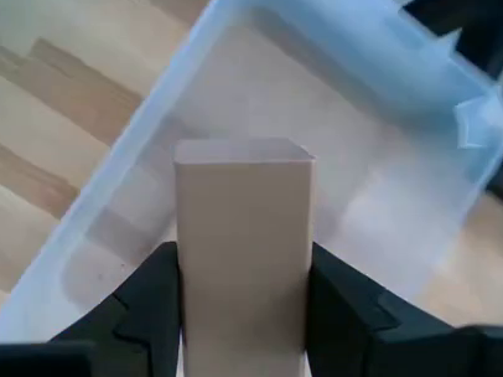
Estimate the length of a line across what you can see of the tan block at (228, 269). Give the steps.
Real size ≈ 2.8 cm
Endpoints: (181, 270), (309, 268)
Apparent size = sqrt((309 - 181)^2 + (270 - 268)^2) = 128 px
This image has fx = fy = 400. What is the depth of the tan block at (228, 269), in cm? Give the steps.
Depth = focal length * real size / apparent size = 400 * 2.8 / 128 = 8.8 cm
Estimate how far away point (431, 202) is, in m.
0.231
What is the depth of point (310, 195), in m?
0.083
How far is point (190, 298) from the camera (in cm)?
9.1
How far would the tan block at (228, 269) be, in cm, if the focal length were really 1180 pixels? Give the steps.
Depth = focal length * real size / apparent size = 1180 * 2.8 / 128 = 25.8 cm
